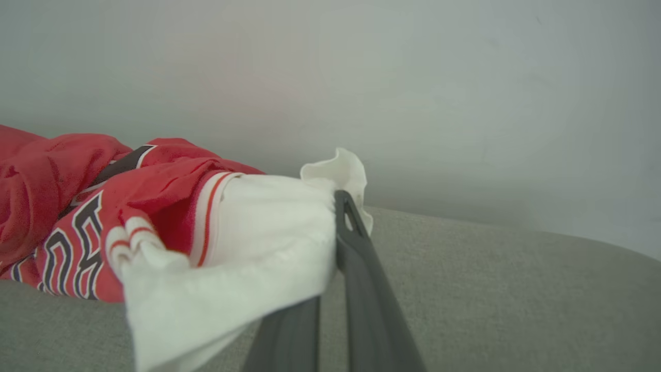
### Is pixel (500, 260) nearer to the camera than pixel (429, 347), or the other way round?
Pixel (429, 347)

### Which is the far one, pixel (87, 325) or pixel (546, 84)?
Pixel (546, 84)

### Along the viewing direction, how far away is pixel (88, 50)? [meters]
0.283 m

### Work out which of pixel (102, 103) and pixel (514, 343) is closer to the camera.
Pixel (514, 343)

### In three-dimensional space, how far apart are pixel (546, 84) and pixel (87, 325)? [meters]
0.429 m

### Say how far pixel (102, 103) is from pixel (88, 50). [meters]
0.084 m

